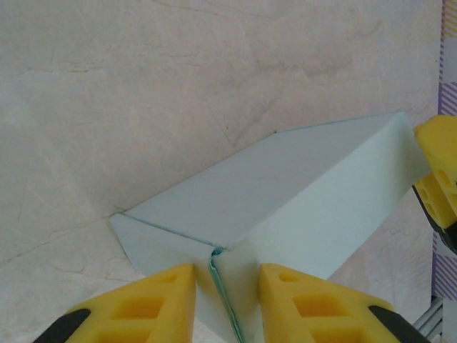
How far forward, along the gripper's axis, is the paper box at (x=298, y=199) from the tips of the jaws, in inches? Roughly 0.9 in.
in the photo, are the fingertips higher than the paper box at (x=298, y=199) No.
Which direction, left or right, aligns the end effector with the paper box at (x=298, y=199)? right
